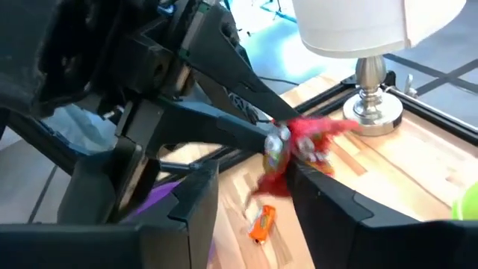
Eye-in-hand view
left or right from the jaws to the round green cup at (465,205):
Right
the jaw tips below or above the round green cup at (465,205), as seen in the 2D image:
Above
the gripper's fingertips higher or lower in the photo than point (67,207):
Higher
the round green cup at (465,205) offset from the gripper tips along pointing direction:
6.4 in
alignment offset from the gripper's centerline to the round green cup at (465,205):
Right by 11.1 in, down by 5.5 in
